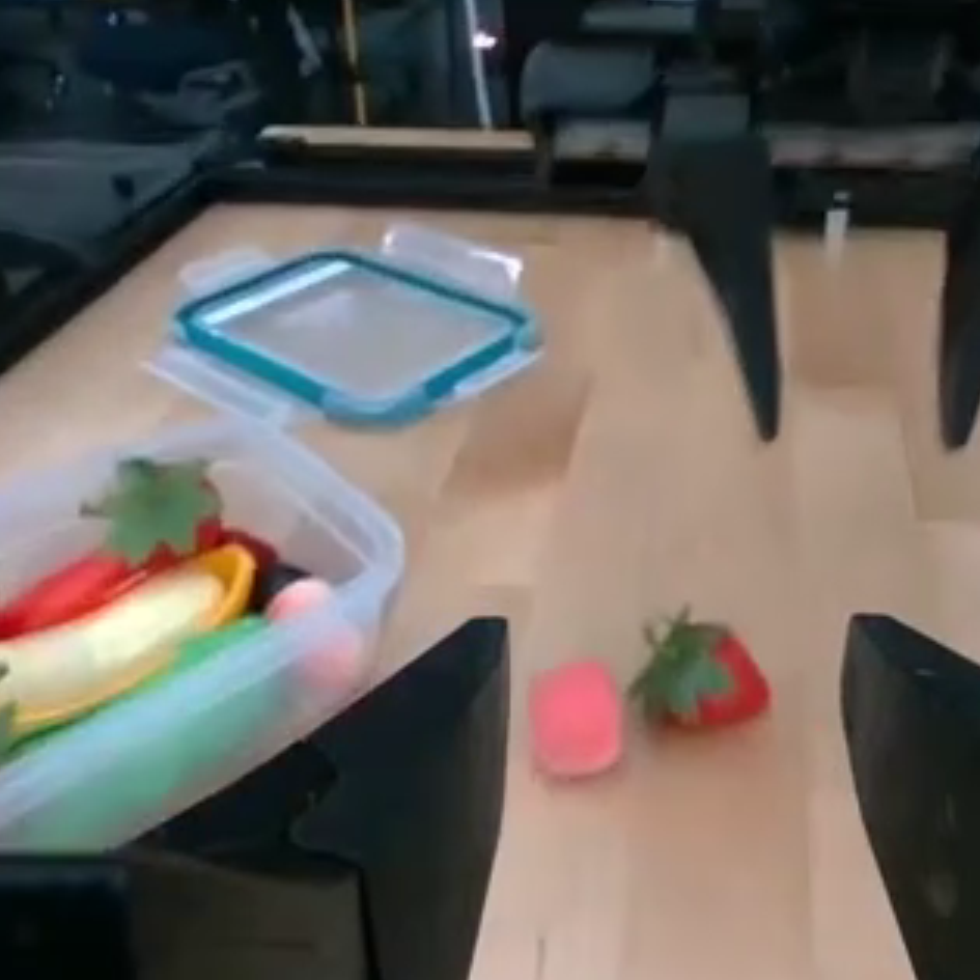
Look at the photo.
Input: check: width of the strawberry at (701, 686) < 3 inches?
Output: yep
